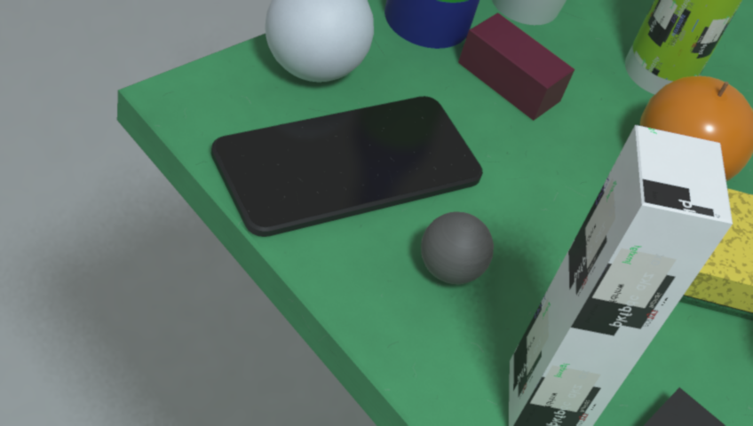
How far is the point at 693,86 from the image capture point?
67.9cm

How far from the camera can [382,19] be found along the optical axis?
0.759m

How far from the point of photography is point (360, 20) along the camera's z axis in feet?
2.197

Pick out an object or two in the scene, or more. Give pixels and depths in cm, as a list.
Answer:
- ball (456, 248): 59.7 cm
- block (515, 66): 71.1 cm

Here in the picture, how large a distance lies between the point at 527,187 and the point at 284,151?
15.0 centimetres

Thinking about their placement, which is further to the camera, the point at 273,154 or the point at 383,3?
the point at 383,3

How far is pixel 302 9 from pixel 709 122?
0.249 metres

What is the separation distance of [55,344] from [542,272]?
92.0 centimetres

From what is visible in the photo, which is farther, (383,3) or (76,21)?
(76,21)

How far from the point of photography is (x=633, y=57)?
76.6 cm

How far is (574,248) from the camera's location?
51.6 centimetres

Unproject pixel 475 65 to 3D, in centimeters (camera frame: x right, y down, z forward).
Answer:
(6.5, -9.7, 73.5)

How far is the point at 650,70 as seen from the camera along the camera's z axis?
0.755 meters

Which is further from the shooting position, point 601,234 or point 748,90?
point 748,90

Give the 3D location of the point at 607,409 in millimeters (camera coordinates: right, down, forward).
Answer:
(122, 104, 592)

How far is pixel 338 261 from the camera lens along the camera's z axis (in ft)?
2.035

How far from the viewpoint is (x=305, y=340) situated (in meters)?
0.615

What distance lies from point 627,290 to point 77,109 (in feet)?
4.345
